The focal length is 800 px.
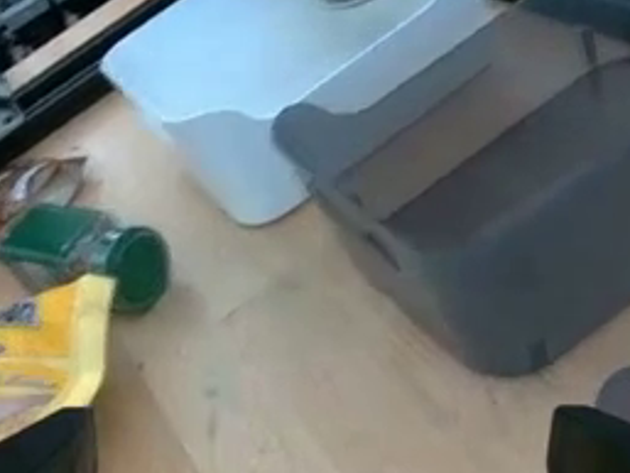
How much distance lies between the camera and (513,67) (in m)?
0.41

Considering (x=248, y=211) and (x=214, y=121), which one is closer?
(x=214, y=121)

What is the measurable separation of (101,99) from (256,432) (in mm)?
393

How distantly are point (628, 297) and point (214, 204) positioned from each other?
0.796ft

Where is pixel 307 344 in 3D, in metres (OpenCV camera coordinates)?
(-0.004, 0.050, 0.360)

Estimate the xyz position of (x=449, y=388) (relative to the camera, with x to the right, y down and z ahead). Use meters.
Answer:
(0.052, 0.060, 0.314)

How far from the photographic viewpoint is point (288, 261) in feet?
1.33

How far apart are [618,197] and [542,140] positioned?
13.0 cm

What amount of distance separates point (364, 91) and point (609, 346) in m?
0.18

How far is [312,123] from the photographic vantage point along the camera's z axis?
0.36 m

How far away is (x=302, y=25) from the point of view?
0.53 metres

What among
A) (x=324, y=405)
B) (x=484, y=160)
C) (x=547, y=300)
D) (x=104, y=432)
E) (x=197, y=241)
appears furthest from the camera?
(x=197, y=241)

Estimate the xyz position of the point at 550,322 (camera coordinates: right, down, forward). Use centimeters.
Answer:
(8.4, 3.1, 29.1)

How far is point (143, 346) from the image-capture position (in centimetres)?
40.0

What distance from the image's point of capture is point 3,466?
7.9cm

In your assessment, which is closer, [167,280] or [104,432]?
[104,432]

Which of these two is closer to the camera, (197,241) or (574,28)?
(574,28)

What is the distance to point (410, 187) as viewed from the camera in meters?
0.41

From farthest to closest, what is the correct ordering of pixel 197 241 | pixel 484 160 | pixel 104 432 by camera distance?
1. pixel 197 241
2. pixel 484 160
3. pixel 104 432

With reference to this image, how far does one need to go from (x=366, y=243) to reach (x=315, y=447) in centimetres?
8.5

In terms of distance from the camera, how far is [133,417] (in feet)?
1.20

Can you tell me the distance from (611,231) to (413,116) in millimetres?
144

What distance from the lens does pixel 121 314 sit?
425 mm
